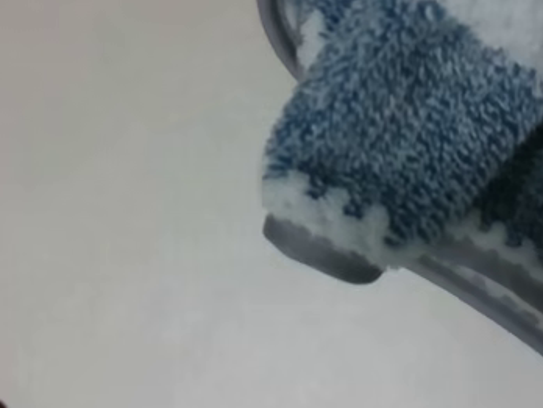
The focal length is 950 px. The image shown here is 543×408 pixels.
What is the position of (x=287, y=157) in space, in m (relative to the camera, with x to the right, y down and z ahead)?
(0.003, -0.010, 0.201)

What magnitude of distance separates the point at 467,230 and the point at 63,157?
0.467 feet

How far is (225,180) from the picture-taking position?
0.28m

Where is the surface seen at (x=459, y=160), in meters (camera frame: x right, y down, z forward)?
(0.039, -0.009, 0.197)

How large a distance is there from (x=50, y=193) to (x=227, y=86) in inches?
2.76

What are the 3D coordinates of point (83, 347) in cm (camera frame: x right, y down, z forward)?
(-5.9, 4.6, 30.8)

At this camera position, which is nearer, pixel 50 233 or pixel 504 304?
pixel 504 304

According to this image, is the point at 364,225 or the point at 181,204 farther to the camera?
the point at 181,204

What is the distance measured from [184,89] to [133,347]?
8.2cm

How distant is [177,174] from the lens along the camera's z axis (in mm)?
291

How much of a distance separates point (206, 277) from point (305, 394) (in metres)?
0.05

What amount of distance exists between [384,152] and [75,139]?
138 mm

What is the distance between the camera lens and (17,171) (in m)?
0.32

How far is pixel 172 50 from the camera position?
11.38 inches

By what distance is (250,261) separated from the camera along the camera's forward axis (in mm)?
282

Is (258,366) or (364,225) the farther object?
(258,366)

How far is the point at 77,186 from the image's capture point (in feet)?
1.00

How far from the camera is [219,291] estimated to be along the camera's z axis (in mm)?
287

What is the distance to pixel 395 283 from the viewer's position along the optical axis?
0.867 ft

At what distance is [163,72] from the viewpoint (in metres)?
0.29
